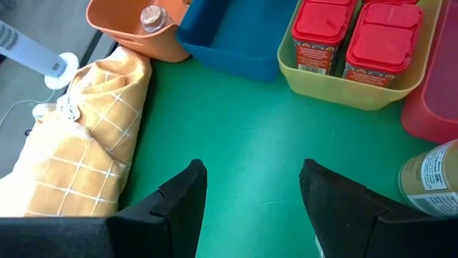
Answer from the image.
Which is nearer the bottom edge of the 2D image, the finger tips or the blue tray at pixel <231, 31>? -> the finger tips
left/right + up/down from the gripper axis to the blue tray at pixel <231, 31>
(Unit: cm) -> 1.1 to the left; 7.7 up
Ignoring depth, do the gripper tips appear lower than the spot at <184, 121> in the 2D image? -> yes
